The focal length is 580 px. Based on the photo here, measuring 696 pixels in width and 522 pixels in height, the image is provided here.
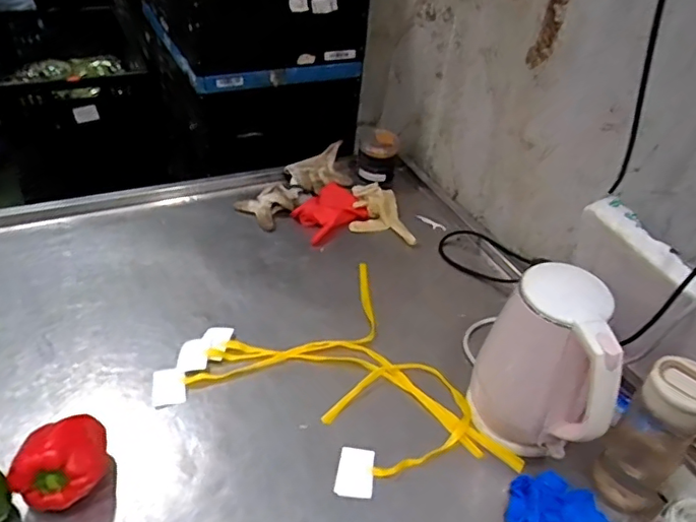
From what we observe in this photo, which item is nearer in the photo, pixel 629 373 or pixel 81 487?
pixel 81 487

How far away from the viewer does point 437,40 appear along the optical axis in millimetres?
1111

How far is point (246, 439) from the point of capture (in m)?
0.71

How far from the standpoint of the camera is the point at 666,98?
74.2 cm

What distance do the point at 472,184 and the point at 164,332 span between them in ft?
1.98

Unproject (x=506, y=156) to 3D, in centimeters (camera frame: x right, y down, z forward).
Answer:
(26.7, -17.5, 95.3)

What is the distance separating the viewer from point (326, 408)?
759mm

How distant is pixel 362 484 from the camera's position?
0.68 meters

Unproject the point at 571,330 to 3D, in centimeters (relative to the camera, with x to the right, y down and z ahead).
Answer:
(24.0, 7.5, 60.3)

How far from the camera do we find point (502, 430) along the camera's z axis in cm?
72.5

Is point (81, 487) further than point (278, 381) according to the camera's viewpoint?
No

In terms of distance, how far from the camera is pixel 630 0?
641 mm

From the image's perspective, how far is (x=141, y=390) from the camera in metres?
0.78

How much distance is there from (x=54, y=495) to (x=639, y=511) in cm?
65.6

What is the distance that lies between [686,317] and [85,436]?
0.68 m

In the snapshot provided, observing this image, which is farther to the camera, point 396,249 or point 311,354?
point 396,249

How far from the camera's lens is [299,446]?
71.4 cm

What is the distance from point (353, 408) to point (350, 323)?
156 mm

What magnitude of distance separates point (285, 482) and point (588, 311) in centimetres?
39.9

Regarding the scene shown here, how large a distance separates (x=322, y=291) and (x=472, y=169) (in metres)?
0.37

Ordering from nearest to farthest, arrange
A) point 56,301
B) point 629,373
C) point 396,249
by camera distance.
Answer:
1. point 629,373
2. point 56,301
3. point 396,249

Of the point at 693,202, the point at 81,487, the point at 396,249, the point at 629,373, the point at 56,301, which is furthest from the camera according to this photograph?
the point at 396,249

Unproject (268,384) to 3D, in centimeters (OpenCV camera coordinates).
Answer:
(-10.5, 16.6, 77.9)
